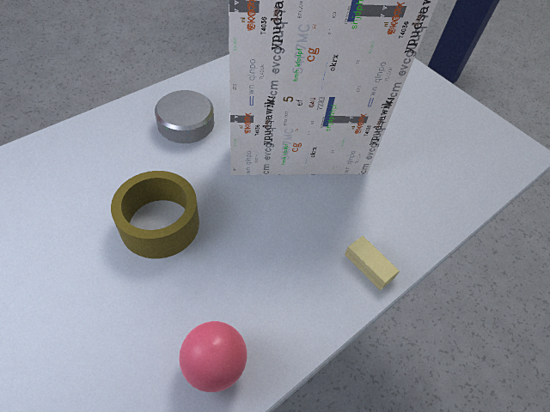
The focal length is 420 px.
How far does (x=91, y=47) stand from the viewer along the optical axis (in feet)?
5.587

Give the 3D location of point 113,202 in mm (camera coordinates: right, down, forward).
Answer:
(-190, -5, 496)

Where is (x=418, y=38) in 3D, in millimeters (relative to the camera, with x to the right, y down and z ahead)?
(147, -173, 433)

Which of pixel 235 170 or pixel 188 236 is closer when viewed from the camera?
pixel 188 236

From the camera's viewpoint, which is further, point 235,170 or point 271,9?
point 235,170

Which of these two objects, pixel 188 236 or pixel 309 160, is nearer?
pixel 188 236

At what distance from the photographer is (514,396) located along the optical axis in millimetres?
1049

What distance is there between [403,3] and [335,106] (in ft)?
0.446

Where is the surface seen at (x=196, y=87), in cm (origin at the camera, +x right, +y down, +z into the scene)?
(-13.0, -19.5, 69.4)

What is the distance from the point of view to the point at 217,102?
0.678 m

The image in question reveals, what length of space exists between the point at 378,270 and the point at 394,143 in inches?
9.50

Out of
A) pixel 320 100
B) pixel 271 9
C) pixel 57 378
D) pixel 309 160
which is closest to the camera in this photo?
pixel 271 9

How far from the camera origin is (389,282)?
1.695ft

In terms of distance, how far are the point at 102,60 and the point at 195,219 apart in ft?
4.663

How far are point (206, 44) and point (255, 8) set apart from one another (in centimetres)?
149.4

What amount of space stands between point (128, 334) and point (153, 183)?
18.3 centimetres

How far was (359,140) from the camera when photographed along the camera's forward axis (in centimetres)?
55.3

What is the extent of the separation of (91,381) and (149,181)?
0.761ft

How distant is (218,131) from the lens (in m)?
0.641

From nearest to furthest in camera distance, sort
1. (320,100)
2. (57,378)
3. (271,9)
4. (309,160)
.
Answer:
(271,9)
(57,378)
(320,100)
(309,160)

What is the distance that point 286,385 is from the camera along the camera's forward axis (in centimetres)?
43.9

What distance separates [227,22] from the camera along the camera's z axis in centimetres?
187.8

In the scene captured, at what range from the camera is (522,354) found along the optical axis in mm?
1111
